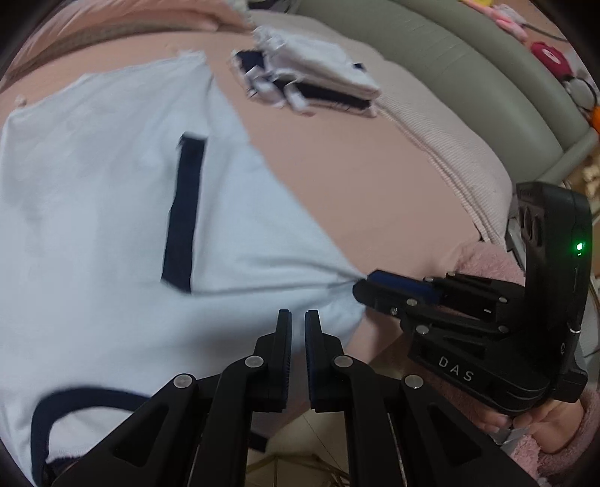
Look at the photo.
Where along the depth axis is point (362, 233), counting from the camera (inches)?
8.3
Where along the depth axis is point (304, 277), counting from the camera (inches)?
5.8
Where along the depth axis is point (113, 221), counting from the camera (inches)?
4.8
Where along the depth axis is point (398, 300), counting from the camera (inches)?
5.1
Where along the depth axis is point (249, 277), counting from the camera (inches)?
5.4
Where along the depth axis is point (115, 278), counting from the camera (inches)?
4.4
